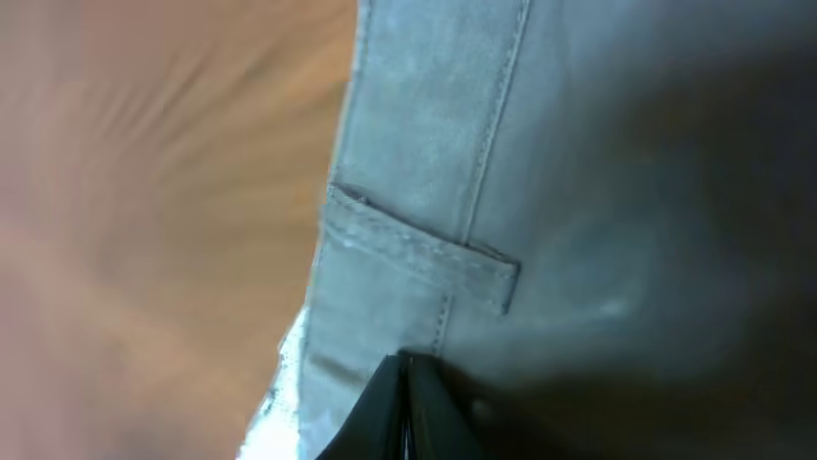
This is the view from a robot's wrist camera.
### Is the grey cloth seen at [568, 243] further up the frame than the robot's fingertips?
yes

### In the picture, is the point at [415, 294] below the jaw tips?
no

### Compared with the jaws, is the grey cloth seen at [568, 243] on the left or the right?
right

